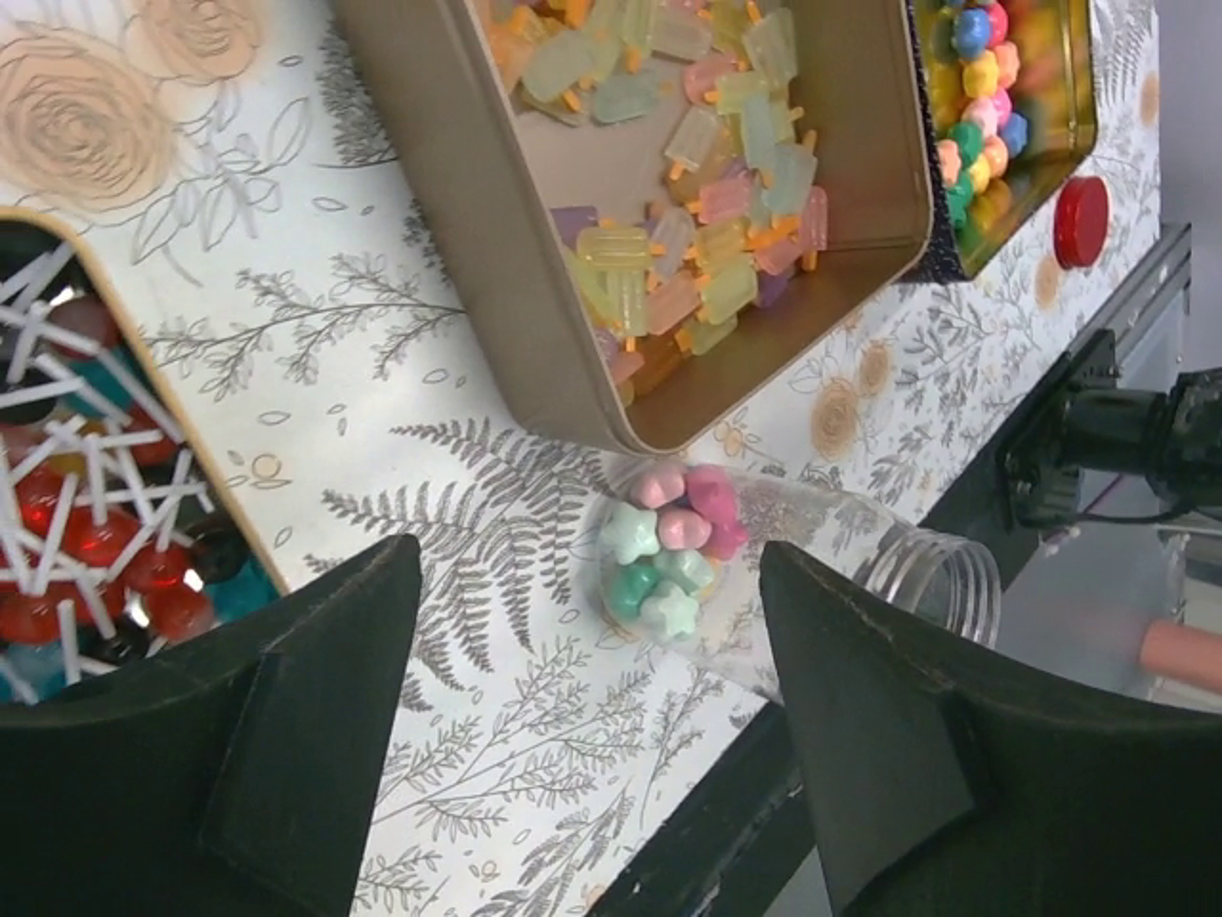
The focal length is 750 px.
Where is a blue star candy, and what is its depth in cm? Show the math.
Position in the image: (631, 530)
Edge pixels: (630, 505), (630, 562)
Span in pixels = 562 - 505 = 57 px
Real span ≈ 2.2 cm
Distance = focal length * real span / span in pixels = 750 * 2.2 / 57 = 28.9 cm
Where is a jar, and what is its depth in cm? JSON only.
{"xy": [684, 533], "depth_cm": 28.4}
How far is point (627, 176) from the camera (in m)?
0.266
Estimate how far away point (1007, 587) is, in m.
0.562
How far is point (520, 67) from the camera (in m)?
0.227
